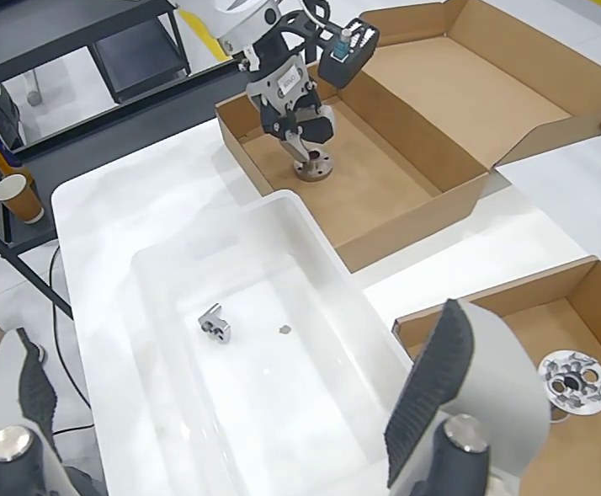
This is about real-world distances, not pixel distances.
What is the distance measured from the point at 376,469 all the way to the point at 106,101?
1931mm

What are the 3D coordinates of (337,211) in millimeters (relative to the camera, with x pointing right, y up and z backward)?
(46, 42, -545)

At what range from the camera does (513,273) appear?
476mm

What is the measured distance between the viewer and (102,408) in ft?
1.341

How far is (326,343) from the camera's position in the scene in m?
0.441

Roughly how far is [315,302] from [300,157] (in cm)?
21.1

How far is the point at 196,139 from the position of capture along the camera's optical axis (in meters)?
0.653

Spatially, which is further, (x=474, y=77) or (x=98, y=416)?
(x=474, y=77)

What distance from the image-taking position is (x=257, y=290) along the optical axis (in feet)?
1.590

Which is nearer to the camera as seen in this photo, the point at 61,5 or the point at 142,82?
the point at 61,5

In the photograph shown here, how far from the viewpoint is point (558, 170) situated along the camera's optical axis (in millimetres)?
1341

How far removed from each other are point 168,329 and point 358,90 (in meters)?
0.444

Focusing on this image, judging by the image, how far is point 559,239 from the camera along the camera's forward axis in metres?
0.499

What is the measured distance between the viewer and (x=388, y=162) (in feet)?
1.932

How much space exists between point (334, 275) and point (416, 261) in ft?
0.443

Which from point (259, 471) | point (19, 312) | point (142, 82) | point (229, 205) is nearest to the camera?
point (259, 471)

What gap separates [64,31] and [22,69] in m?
0.100

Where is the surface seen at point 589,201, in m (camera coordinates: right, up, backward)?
(0.854, 0.131, -1.282)

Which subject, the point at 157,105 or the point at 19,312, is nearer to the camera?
the point at 157,105

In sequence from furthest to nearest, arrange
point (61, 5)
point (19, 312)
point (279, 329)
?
1. point (19, 312)
2. point (61, 5)
3. point (279, 329)

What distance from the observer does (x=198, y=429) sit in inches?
15.48

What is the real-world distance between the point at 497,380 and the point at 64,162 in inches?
42.79

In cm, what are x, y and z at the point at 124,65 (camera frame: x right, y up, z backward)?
(-76.6, 78.7, -172.6)
